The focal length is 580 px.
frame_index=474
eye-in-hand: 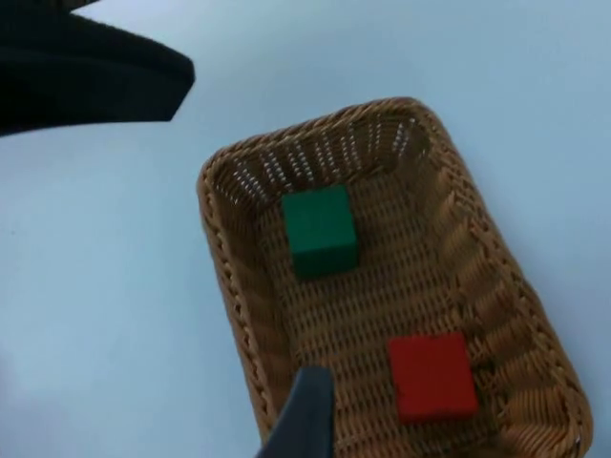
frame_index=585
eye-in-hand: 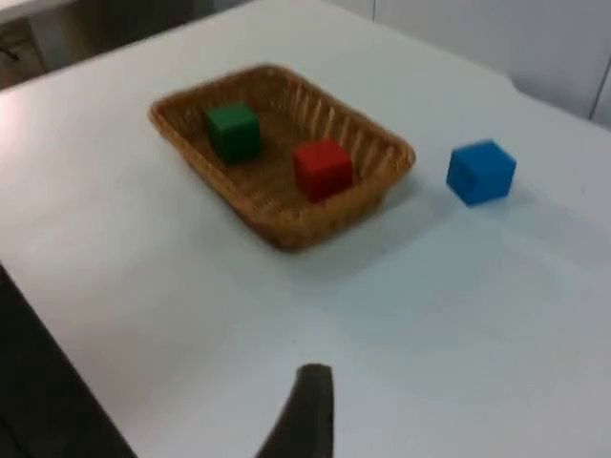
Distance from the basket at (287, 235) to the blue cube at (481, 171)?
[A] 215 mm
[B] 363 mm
A
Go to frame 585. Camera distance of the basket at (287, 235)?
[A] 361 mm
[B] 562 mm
B
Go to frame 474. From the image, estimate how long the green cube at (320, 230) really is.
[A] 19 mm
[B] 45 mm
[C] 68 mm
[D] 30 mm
C
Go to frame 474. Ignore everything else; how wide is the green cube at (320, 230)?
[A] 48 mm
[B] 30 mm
A
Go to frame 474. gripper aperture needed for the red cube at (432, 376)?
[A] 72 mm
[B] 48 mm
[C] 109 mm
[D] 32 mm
B
